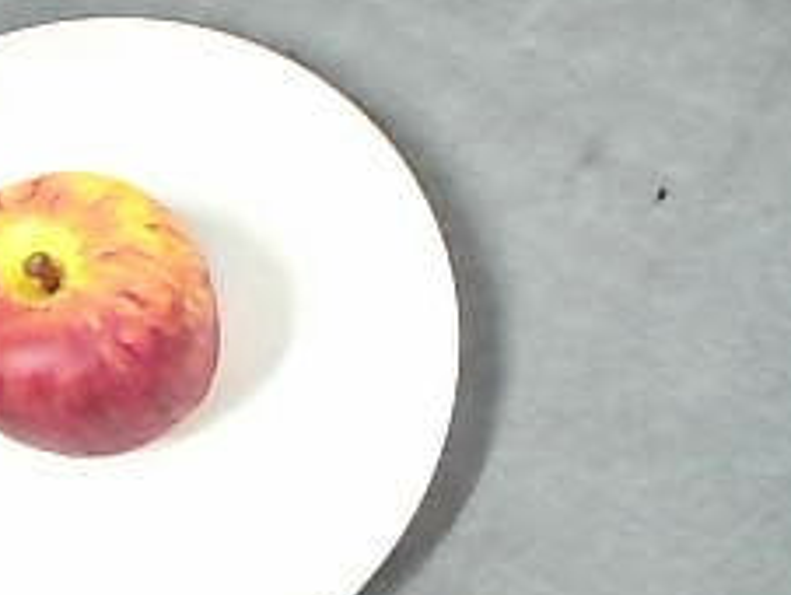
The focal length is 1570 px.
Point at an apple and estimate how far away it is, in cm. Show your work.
Pixel: (64, 313)
Endpoints: (71, 173), (71, 456)
Size in pixels = 456 - 173 = 283 px
Actual size ≈ 7.2 cm
Distance from the camera = focal length · actual size / size in pixels = 1570 · 7.2 / 283 = 39.9 cm
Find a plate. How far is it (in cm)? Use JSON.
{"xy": [278, 474], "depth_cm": 43.3}
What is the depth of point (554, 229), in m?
0.464
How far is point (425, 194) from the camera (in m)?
0.468
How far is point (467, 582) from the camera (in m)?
0.431
